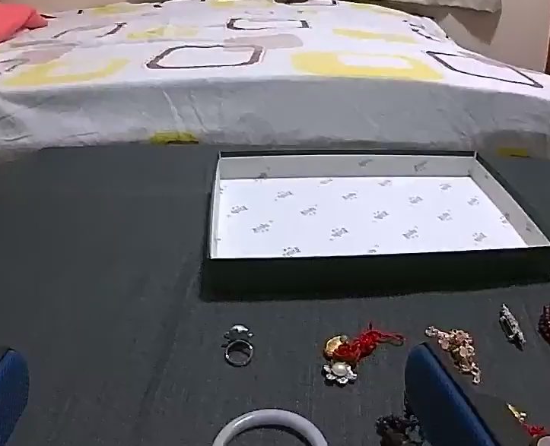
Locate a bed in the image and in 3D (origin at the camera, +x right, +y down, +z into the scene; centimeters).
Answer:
(181,77), at (-14.9, -23.8, 72.4)

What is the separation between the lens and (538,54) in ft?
6.61

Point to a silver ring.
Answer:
(238, 345)

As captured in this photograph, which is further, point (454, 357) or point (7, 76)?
point (7, 76)

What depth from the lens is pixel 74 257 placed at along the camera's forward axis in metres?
0.41

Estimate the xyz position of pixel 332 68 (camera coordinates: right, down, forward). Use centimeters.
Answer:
(10.0, -25.8, 75.2)

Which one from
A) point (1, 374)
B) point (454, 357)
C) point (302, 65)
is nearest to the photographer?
point (1, 374)

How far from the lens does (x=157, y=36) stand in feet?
3.62

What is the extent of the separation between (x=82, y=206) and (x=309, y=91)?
388 millimetres

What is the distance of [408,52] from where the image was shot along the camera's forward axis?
3.016ft

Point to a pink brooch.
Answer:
[456, 349]

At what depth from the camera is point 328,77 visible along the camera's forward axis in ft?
2.31

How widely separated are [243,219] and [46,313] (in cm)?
21.5

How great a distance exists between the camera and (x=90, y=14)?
5.538ft

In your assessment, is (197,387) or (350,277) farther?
(350,277)

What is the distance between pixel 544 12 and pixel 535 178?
1.91 metres

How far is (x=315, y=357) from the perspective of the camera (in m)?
0.32

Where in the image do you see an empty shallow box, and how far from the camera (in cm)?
[371, 210], 49.5 cm

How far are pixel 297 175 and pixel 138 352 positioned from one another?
304 millimetres

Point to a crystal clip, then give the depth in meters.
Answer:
(512, 324), 0.336 meters

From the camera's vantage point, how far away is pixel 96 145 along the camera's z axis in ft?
2.36

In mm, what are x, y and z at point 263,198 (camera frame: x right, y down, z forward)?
(-12, -27, 512)
